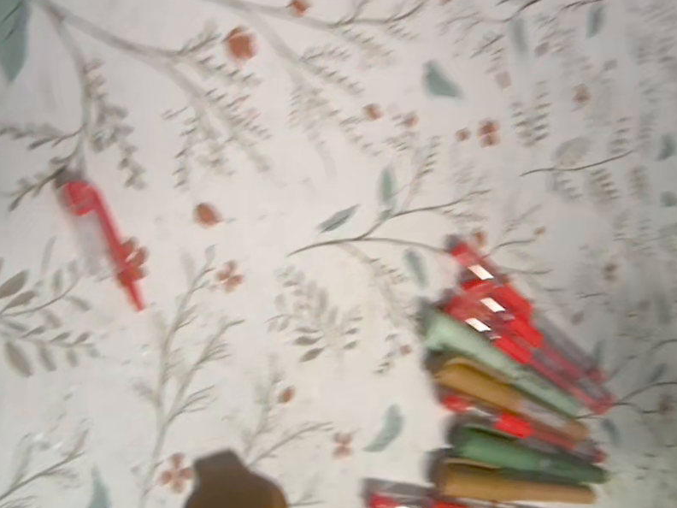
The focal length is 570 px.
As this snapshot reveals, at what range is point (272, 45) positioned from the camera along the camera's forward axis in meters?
0.261

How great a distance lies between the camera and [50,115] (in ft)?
0.633

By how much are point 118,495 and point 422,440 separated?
15.9cm

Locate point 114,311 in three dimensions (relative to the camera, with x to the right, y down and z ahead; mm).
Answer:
(-84, 20, 204)

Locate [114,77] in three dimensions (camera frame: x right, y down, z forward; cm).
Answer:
(-8.8, -6.5, 21.0)

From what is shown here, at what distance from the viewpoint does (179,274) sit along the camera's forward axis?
0.223 m

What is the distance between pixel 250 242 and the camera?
0.809 feet

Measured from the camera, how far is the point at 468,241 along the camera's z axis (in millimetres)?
340

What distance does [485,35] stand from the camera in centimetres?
36.5

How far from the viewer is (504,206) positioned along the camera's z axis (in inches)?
14.35

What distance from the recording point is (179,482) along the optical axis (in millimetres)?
217

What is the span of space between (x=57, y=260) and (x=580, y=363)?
1.059 feet

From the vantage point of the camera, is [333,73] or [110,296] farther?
[333,73]

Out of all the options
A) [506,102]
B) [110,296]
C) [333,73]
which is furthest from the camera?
[506,102]

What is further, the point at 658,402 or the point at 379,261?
the point at 658,402

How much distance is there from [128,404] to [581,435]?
28.4 centimetres

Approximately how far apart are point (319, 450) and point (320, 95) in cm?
15.4

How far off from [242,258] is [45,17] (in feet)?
0.385

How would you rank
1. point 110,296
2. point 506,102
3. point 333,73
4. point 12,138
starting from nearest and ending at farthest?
1. point 12,138
2. point 110,296
3. point 333,73
4. point 506,102

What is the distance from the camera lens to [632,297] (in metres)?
0.452

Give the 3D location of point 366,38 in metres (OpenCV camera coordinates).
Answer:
(0.012, -0.104, 0.301)

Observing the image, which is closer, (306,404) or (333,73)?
(306,404)

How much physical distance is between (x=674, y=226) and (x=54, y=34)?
47.2 centimetres
